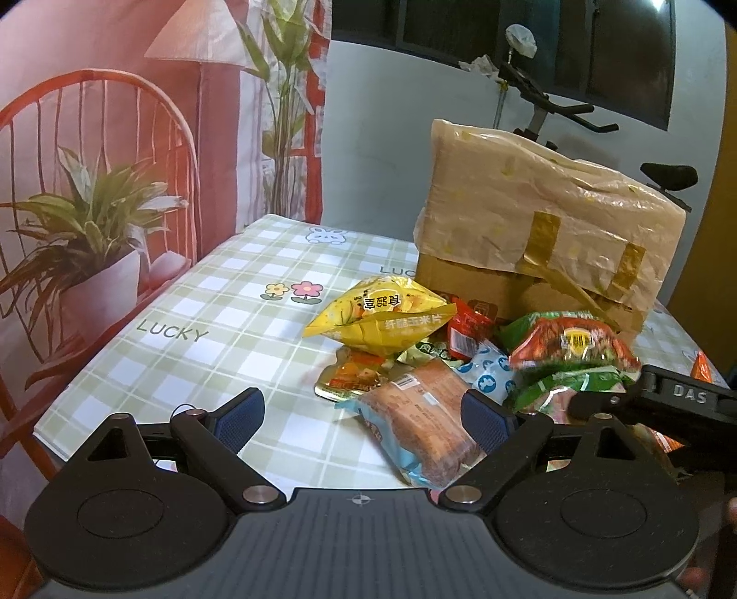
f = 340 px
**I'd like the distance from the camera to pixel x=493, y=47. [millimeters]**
~1363 mm

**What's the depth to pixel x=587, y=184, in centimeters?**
~24.8 cm

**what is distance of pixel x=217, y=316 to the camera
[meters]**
~0.365 m

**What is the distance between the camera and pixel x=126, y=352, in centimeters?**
~29.7 cm

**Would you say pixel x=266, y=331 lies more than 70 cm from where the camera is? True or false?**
false

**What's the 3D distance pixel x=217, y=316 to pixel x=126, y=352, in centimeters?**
~11.3 cm

